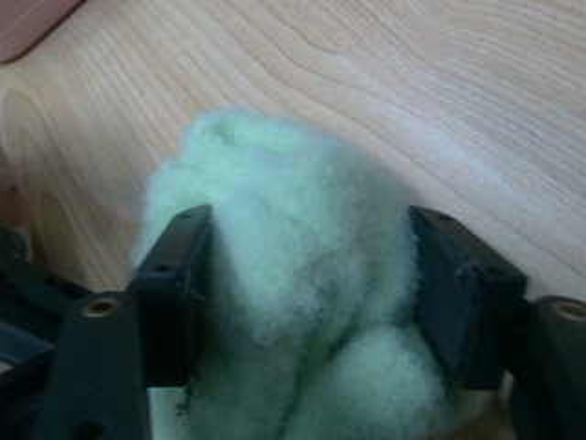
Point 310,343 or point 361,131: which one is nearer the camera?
point 310,343
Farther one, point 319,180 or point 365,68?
point 365,68
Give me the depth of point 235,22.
17.1 centimetres
